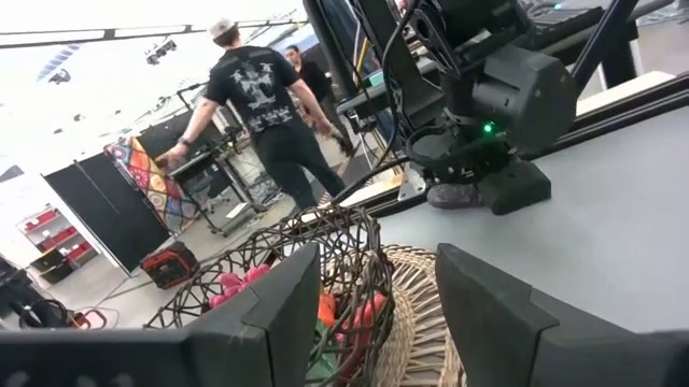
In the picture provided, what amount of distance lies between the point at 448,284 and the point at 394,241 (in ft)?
1.375

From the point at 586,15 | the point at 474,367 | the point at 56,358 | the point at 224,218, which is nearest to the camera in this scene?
the point at 56,358

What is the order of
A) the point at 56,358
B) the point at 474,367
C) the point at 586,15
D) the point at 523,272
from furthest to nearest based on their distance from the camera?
the point at 586,15, the point at 523,272, the point at 474,367, the point at 56,358

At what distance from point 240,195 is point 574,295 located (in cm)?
411.9

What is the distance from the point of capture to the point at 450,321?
3.71 inches

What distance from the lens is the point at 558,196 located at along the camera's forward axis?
0.408 m

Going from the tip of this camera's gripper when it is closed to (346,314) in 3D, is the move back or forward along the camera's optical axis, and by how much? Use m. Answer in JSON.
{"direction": "forward", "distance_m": 0.128}

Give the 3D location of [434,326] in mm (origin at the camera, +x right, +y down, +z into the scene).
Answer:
(83, 124, 333)

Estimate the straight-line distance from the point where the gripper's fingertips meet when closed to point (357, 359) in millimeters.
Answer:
175

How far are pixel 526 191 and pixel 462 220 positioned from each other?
12.8cm

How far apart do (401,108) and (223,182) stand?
4117 millimetres

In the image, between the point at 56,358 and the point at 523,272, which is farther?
the point at 523,272

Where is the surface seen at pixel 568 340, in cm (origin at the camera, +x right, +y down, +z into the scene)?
(3.4, 2.2, 5.3)

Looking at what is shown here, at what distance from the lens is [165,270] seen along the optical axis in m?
3.410

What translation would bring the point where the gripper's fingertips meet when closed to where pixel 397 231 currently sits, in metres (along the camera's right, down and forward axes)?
(0.066, 0.034, 0.421)

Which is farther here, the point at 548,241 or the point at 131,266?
the point at 131,266

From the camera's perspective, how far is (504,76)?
27.7 centimetres

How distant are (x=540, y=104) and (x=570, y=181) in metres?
0.204

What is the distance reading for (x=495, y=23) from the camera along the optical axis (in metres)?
0.296

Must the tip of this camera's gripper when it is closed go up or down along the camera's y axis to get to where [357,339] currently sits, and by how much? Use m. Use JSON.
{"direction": "down", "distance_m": 0.084}

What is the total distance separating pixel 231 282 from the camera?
1.431ft

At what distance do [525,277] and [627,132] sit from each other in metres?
0.268

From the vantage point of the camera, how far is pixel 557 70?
256 millimetres

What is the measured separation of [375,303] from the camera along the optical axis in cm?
29.5

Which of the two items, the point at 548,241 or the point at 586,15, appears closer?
the point at 548,241

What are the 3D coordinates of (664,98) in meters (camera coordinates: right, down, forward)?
(0.404, -0.125, 0.439)

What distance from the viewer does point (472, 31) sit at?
0.975 ft
